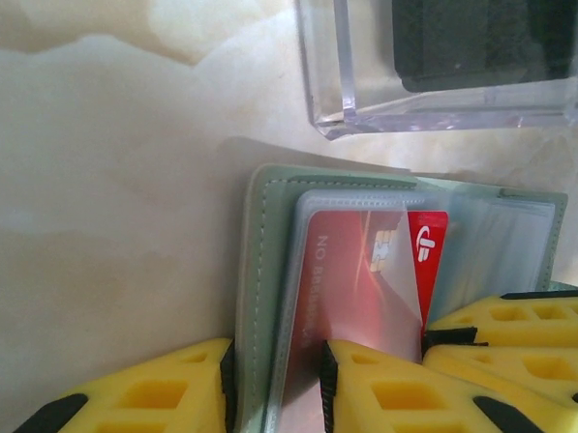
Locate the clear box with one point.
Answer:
(439,113)

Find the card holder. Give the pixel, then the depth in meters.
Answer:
(262, 254), 0.084 meters

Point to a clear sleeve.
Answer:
(303, 234)

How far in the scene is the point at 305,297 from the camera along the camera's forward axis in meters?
0.09

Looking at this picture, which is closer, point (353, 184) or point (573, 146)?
point (353, 184)

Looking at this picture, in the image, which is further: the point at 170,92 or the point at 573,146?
the point at 573,146

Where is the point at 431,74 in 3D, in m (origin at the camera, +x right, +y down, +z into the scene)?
(0.033, -0.033, 0.090)

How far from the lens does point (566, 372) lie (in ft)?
0.31

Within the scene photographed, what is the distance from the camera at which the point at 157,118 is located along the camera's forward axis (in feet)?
0.23

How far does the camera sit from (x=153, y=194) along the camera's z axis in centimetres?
7.4

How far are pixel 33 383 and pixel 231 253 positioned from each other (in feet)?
0.15

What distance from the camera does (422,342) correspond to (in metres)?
0.12

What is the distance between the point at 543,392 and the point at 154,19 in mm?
112

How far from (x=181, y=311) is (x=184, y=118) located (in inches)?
1.63

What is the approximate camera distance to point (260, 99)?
0.269 ft

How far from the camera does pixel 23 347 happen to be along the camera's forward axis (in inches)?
2.64

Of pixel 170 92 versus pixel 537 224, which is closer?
pixel 170 92

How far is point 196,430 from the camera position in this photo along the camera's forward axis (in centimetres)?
5.5

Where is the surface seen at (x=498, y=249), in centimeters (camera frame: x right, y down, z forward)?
(7.8, 1.2, 14.3)

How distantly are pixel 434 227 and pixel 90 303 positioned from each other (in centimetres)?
8.7
